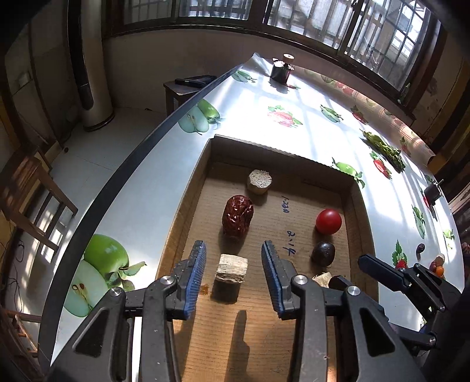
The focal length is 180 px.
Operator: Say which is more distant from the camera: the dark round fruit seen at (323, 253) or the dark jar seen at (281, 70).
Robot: The dark jar
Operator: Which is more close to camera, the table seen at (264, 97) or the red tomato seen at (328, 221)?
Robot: The red tomato
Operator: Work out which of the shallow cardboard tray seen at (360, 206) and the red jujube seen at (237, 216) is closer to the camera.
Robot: The red jujube
